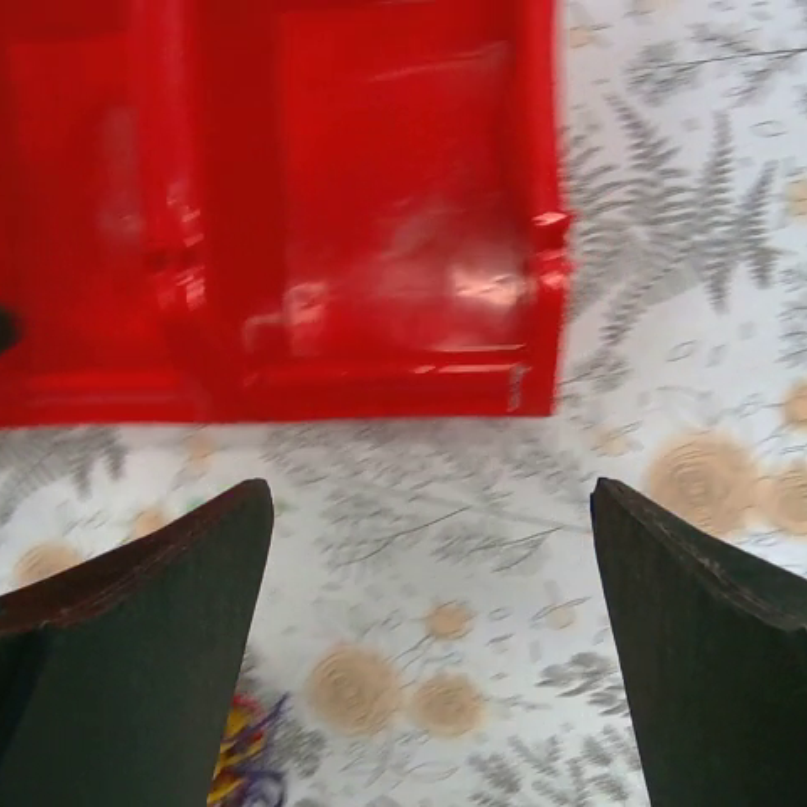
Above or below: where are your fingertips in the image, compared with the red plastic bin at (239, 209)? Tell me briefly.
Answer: The fingertips appear below the red plastic bin at (239, 209) in the image.
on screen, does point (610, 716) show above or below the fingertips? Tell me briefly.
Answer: Point (610, 716) appears below the fingertips in the shot.
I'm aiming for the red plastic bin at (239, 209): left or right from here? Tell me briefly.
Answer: Hmm, left.
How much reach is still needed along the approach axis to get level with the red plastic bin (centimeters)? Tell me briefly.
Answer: About 12.3 centimeters along the axis.
